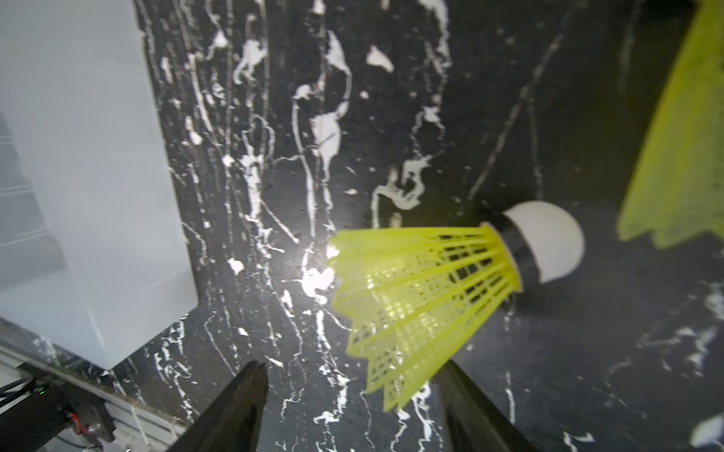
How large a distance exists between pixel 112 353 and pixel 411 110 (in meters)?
0.193

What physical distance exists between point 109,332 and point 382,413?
162 millimetres

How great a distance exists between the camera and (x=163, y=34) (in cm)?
12.9

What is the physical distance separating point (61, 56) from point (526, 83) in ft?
0.605

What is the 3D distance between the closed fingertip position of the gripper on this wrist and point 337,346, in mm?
64

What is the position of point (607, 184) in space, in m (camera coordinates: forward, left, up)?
(0.088, -0.089, 0.014)

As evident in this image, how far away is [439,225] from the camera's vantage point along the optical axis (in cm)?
11.2

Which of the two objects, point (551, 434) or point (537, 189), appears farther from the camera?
point (551, 434)

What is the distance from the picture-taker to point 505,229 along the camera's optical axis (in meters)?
0.087

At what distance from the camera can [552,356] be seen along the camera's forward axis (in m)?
0.113

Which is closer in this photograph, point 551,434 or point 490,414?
point 490,414

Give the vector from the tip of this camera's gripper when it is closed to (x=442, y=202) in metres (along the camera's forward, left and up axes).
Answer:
(0.013, -0.038, 0.061)

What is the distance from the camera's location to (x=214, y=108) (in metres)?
0.133

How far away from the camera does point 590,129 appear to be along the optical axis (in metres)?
0.085

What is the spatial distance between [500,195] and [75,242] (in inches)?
7.44

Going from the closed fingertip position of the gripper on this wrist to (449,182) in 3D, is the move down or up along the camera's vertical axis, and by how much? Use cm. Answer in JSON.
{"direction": "up", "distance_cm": 6.9}

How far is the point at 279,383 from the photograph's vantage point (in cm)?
18.8

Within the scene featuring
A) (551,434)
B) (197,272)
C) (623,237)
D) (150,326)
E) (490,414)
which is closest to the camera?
(490,414)

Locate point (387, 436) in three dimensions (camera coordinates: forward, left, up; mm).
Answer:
(167, -24, -128)

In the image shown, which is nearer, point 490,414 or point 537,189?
point 490,414

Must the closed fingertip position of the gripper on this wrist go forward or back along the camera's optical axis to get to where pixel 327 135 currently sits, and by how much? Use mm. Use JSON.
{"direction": "forward", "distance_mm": 21}

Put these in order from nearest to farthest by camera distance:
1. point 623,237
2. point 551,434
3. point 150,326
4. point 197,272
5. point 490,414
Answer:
point 490,414 < point 623,237 < point 551,434 < point 150,326 < point 197,272

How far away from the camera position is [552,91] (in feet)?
0.280

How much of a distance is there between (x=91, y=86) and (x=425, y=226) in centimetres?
16.4

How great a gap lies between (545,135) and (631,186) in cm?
3.2

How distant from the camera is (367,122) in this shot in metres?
0.109

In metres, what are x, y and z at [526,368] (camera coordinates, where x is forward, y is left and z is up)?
(0.119, -0.083, -0.062)
